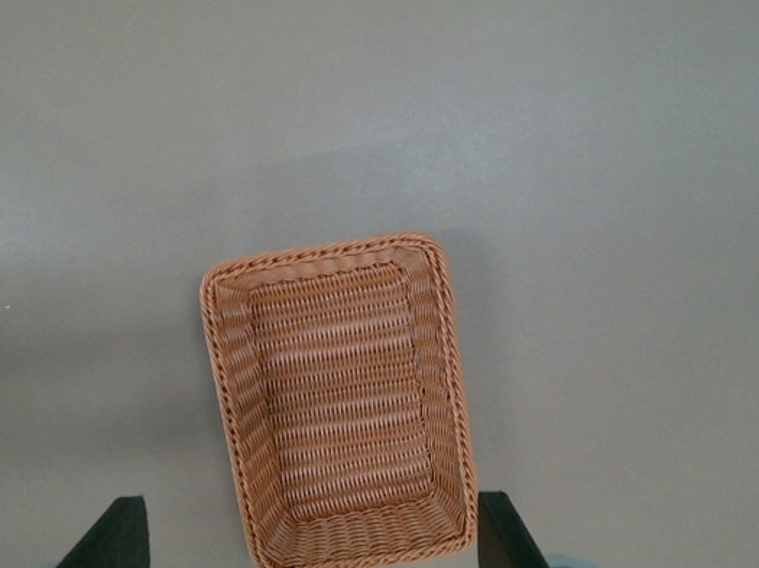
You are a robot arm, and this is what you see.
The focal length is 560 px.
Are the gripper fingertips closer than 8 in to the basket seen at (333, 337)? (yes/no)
no

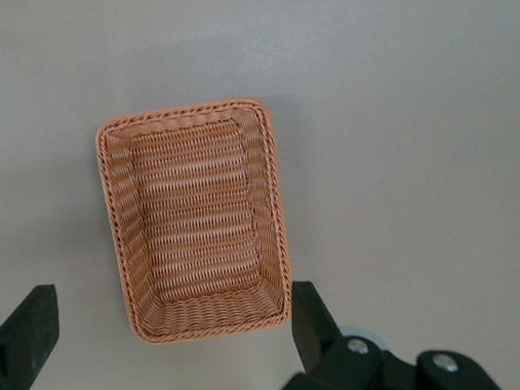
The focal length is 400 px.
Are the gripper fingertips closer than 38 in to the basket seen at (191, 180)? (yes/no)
yes

